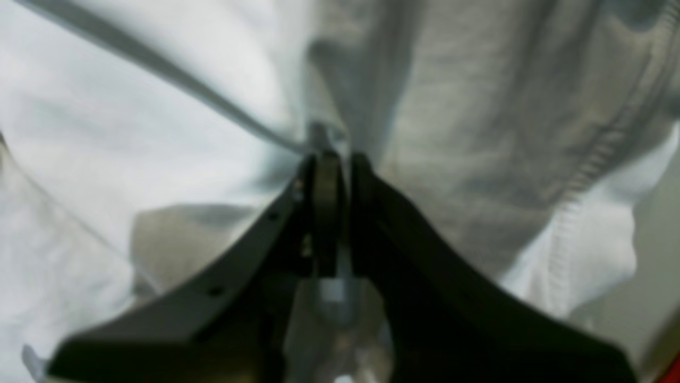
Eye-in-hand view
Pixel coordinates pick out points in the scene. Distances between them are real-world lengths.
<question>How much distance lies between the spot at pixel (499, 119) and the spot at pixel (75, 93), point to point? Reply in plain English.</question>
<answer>Approximately 17.1 centimeters.</answer>
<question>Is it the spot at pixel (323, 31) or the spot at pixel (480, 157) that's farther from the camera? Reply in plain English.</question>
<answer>The spot at pixel (480, 157).</answer>
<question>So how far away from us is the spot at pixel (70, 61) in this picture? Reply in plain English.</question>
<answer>11.2 centimeters from the camera.</answer>
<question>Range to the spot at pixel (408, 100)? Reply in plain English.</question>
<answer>About 11.5 centimeters from the camera.</answer>
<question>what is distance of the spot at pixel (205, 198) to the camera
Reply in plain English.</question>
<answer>Somewhere near 12.7 centimeters.</answer>
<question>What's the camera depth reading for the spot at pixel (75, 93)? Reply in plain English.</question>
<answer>11.6 centimeters from the camera.</answer>
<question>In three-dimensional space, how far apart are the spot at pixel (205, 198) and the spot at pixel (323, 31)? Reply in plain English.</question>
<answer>Around 8.3 centimeters.</answer>
